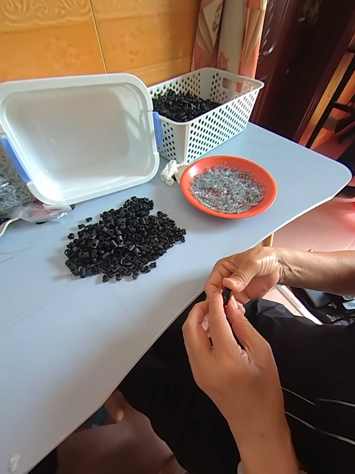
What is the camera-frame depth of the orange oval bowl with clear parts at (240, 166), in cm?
43.5
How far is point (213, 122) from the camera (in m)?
0.476
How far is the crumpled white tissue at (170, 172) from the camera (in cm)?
47.0
